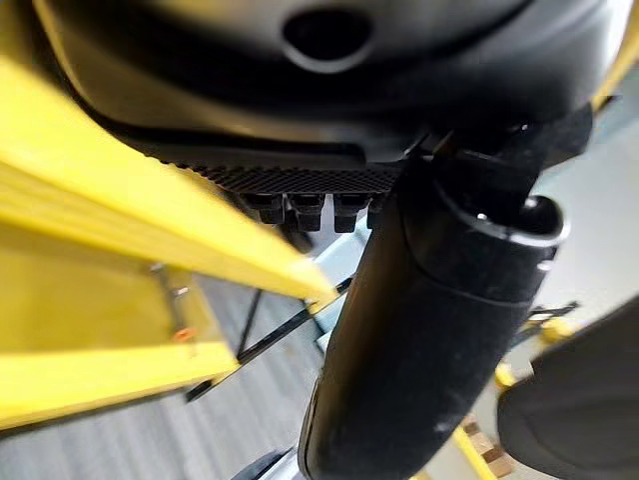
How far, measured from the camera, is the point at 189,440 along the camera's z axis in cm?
83.5

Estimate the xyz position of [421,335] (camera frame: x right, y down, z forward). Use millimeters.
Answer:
(23, 22, 78)

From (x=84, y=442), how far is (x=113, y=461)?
0.081 meters

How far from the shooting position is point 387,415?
0.088 meters

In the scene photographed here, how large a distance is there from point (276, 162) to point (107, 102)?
33 millimetres

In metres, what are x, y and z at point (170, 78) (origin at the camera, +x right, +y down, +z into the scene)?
(-0.029, -0.030, 0.053)

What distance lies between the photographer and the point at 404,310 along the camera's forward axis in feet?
0.249

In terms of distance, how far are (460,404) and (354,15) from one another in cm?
9.3

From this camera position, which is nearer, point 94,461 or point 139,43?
point 139,43

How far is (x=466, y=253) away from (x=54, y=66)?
35.9 cm

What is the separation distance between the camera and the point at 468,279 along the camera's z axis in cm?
6.8

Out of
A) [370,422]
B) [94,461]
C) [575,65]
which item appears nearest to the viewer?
[575,65]

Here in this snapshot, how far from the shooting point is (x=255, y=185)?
0.086 m

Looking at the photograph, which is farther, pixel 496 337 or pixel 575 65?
pixel 496 337

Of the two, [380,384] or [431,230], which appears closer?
[431,230]

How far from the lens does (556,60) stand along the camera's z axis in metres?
0.046

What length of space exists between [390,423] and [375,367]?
0.059 ft

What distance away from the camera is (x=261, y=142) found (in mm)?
62

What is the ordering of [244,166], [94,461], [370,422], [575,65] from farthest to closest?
[94,461] > [370,422] > [244,166] > [575,65]

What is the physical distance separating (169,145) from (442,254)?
6.3 cm

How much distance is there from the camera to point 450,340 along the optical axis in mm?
77

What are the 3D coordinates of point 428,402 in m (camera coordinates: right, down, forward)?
(0.026, 0.042, 0.084)

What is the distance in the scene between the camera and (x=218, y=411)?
3.175 feet
